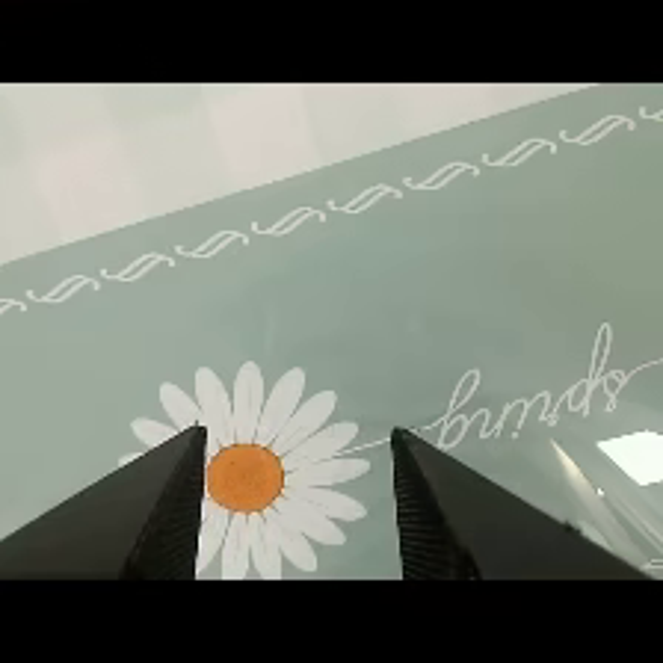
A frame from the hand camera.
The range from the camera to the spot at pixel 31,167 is 30.4 centimetres.
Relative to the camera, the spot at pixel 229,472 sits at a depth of 34.7 centimetres.
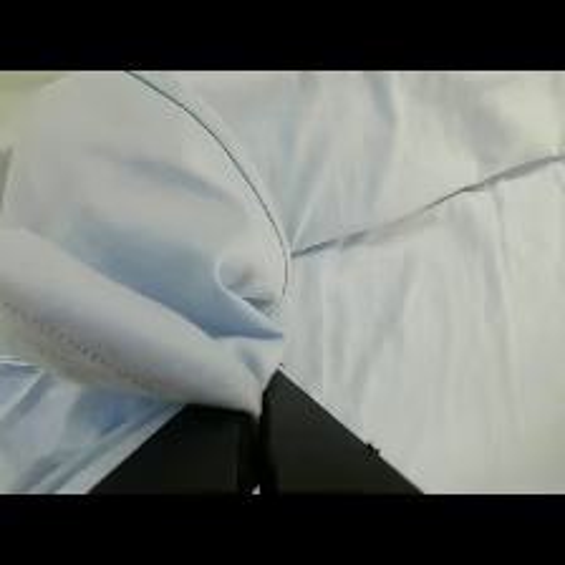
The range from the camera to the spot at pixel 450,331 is 38.0 centimetres.
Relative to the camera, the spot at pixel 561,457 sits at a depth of 45.2 centimetres.
